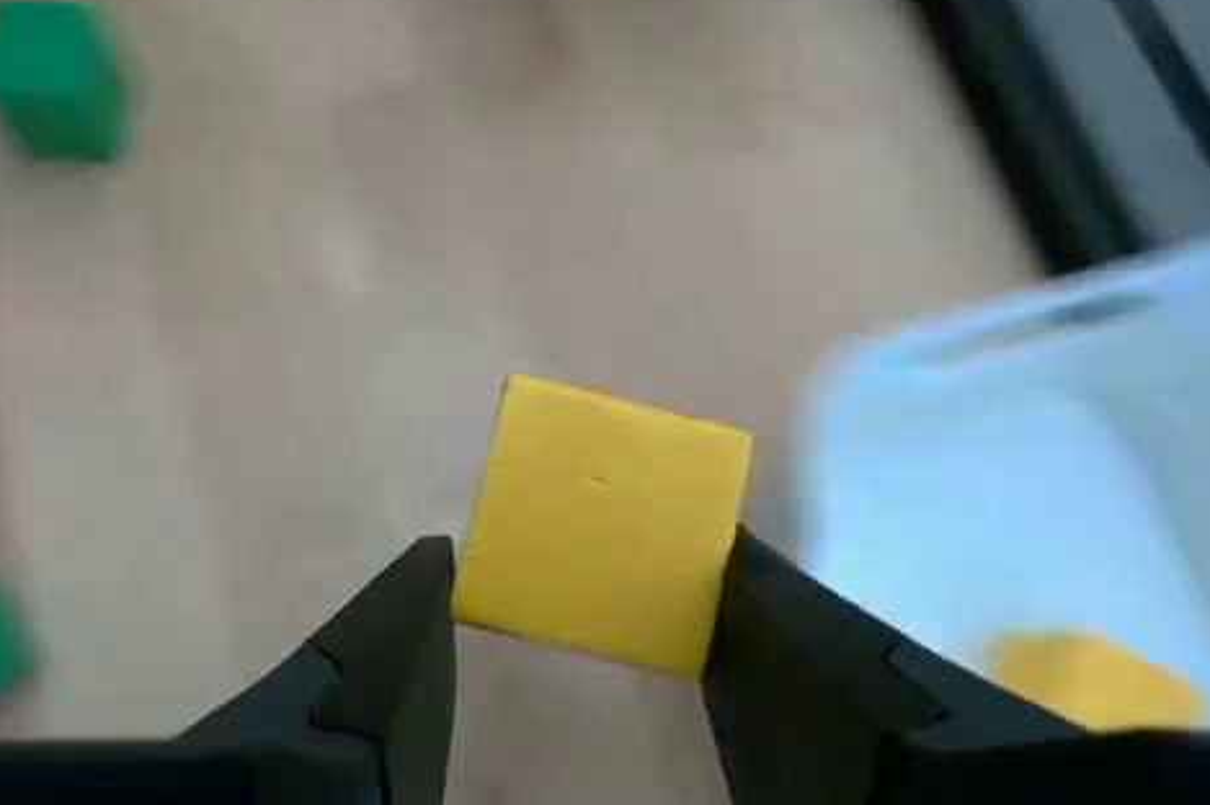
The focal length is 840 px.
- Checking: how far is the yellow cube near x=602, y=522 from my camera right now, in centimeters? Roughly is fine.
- It's about 9 cm away.
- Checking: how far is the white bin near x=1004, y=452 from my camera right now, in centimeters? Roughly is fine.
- It's about 23 cm away.
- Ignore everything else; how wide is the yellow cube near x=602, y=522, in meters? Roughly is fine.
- About 0.03 m, judging by the image.
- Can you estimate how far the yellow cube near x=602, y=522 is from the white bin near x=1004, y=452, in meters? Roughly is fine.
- Close to 0.19 m.
